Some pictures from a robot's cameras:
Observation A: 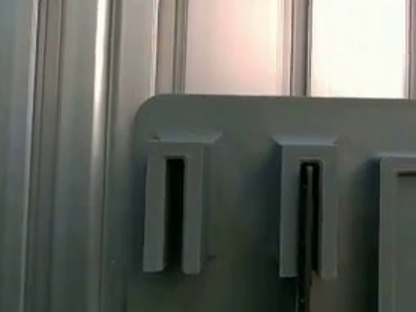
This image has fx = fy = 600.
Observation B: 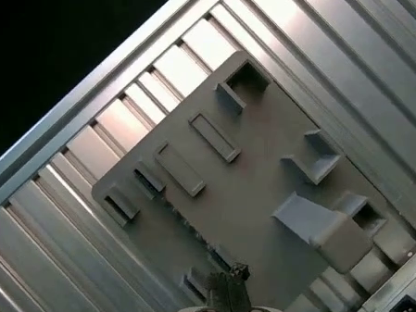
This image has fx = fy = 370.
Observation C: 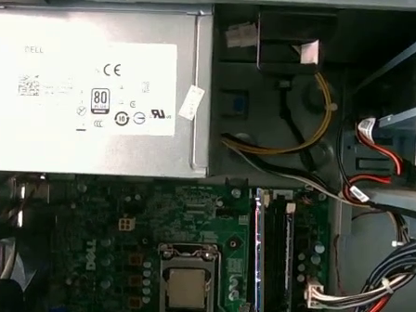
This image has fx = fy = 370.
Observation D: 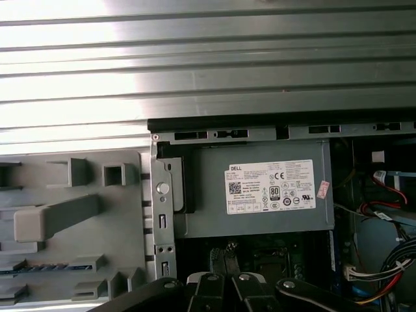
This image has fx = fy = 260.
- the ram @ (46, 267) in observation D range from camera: 35.4 cm
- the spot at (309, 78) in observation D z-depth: 38.5 cm
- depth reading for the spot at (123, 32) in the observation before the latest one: 17.7 cm
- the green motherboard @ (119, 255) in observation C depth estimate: 31.6 cm
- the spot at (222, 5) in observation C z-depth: 17.2 cm
